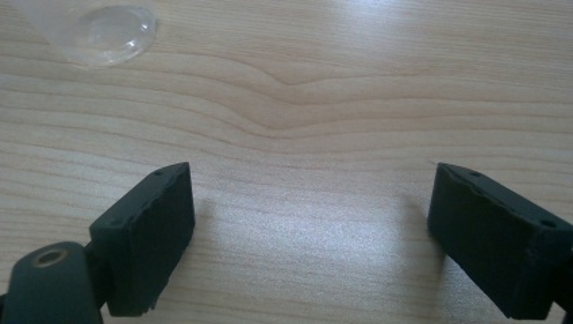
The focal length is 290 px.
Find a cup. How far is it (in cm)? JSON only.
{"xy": [100, 30], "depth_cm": 14.8}
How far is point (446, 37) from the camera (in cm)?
14.7
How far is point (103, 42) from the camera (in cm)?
14.4
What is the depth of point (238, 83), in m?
0.132
